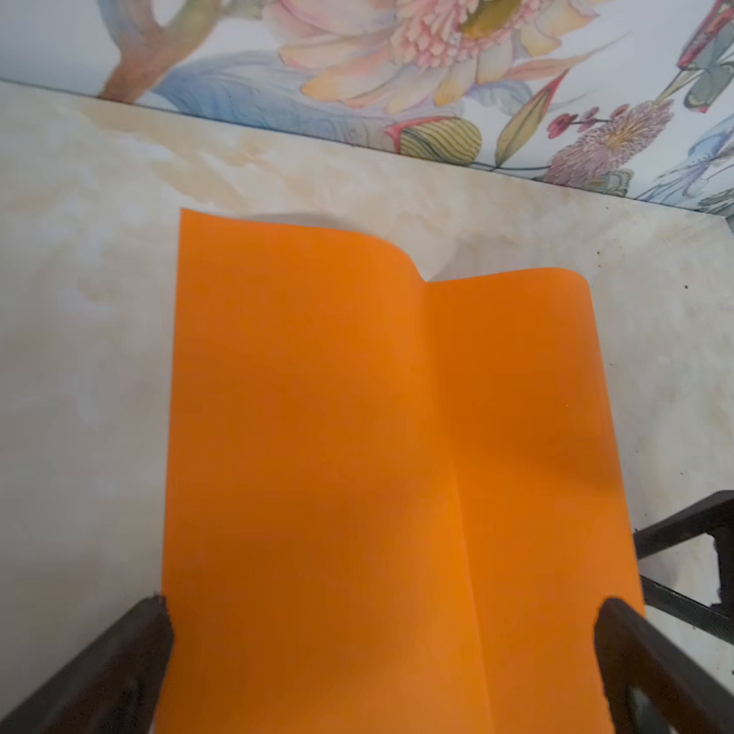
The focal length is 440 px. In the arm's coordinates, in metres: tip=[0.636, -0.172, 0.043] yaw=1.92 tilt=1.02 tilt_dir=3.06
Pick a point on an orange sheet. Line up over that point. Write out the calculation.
Orange sheet: at (399, 552)
Spot straight below the gripper: (332, 620)
Gap right in the picture ≈ 0.021 m
Gap up in the picture ≈ 0.016 m
Picture right, in the arm's axes = (cos(yaw), sin(yaw)) = (cos(1.92), sin(1.92)) = (-0.342, 0.940)
Picture up, in the arm's axes = (-sin(yaw), cos(yaw)) = (-0.940, -0.342)
Move = gap right × picture right + gap up × picture up = 0.021 × (-0.342, 0.940) + 0.016 × (-0.940, -0.342) = (-0.022, 0.014) m
Goal = tip + move = (0.636, -0.172) + (-0.022, 0.014) = (0.614, -0.158) m
Length of the move = √((-0.022)² + 0.014²) = 0.026 m
Lined up before the move (within 0.02 m)? 0.026 ≥ 0.02, so no
